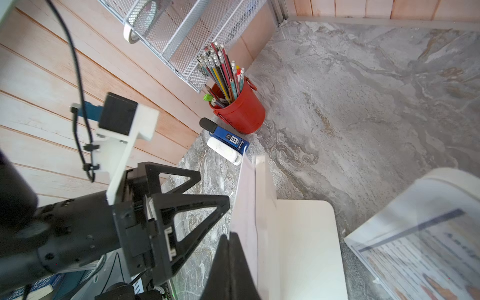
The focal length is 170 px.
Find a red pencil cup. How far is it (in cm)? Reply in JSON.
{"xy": [244, 114], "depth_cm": 36.8}
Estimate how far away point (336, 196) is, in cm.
28.2
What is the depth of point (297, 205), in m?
0.31
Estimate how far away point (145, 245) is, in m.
0.14
